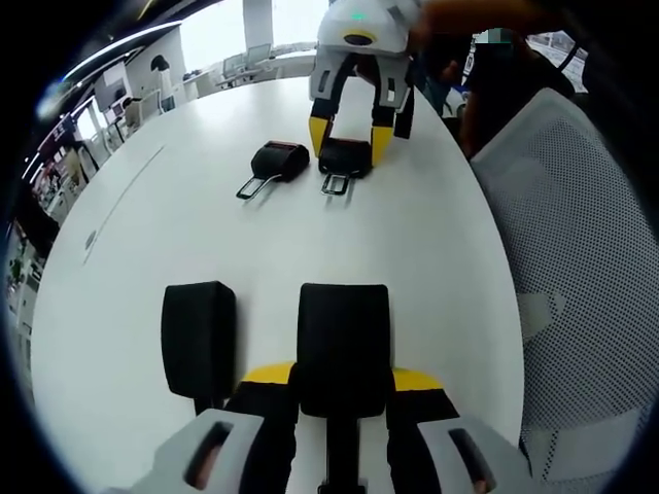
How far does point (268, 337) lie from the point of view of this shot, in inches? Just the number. 5.4
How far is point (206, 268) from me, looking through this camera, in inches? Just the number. 6.3
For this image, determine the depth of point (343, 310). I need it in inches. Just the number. 4.5
